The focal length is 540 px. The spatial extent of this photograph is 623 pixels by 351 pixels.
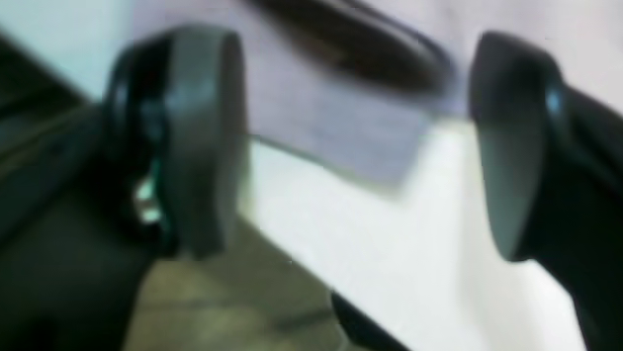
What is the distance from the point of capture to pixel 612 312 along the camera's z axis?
7.4cm

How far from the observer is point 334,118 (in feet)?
0.391

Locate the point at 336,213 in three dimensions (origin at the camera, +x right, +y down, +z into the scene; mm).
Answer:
(6, 9, 132)

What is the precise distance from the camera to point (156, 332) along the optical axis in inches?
43.62

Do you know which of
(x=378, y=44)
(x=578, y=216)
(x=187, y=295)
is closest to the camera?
(x=578, y=216)

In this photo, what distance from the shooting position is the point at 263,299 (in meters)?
1.067

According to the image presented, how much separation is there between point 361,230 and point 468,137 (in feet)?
0.111

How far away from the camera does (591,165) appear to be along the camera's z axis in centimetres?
7.2

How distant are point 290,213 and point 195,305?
1000 mm

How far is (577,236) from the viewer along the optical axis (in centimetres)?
7.8

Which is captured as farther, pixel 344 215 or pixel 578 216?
pixel 344 215

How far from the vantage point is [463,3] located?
0.110 m

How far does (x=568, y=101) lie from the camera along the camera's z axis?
0.255 feet

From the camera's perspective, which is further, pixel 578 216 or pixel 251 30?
pixel 251 30

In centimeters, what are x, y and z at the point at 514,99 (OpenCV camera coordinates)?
(3.4, -1.3, 8.6)

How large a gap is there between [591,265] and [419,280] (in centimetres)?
6.2

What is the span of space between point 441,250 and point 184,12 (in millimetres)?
81

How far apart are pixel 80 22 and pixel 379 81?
0.068 metres

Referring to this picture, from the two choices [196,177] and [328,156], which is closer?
[196,177]

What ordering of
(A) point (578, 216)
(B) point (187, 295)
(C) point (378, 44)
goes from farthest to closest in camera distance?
(B) point (187, 295) → (C) point (378, 44) → (A) point (578, 216)

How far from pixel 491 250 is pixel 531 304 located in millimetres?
18

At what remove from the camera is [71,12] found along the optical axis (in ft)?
0.398

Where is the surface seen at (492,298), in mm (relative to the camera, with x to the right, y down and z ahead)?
(45, 30, 136)
